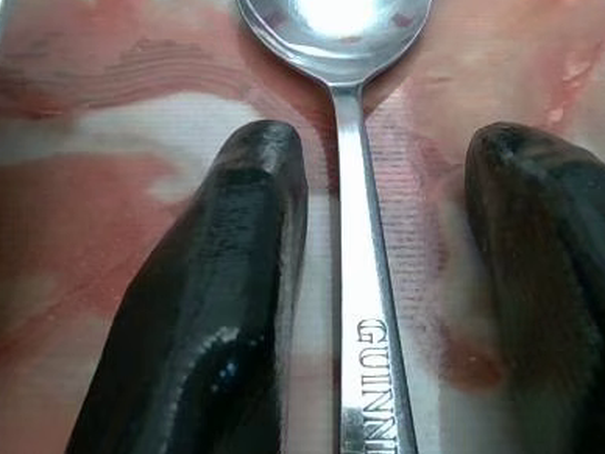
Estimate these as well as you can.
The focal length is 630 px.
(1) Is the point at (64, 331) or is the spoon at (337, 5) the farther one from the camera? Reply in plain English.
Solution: The spoon at (337, 5) lies farther out.
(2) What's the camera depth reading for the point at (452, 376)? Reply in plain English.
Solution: The camera is 91 mm from the point at (452, 376).
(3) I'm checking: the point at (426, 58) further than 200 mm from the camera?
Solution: Nope
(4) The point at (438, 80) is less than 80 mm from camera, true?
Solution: Nope
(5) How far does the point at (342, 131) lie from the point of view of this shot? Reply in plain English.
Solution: 102 mm.
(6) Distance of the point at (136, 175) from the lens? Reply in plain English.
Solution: Roughly 105 mm from the viewpoint.
